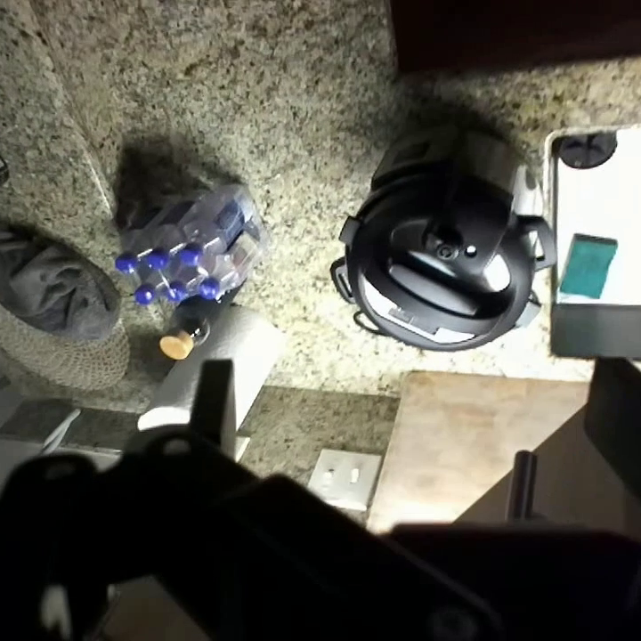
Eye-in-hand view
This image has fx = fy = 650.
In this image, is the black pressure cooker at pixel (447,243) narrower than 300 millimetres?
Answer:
yes
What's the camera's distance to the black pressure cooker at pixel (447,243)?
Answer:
~0.736 metres
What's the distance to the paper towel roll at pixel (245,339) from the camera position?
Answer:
~1.233 metres
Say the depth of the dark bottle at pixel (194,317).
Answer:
~1.107 metres
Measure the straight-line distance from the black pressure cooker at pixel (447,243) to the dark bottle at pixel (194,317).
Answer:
~0.511 metres
